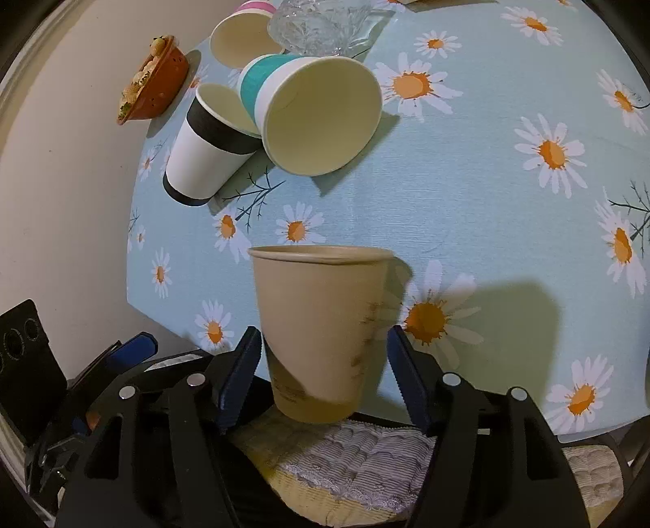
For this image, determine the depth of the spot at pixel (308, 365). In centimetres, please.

10.2 centimetres

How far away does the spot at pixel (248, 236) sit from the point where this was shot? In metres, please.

0.195 metres

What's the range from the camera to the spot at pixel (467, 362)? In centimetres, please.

11.8 centimetres

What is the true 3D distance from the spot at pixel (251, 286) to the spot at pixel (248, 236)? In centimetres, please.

4.1 centimetres

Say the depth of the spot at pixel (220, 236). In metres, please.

0.213 metres

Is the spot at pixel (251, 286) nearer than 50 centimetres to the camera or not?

yep

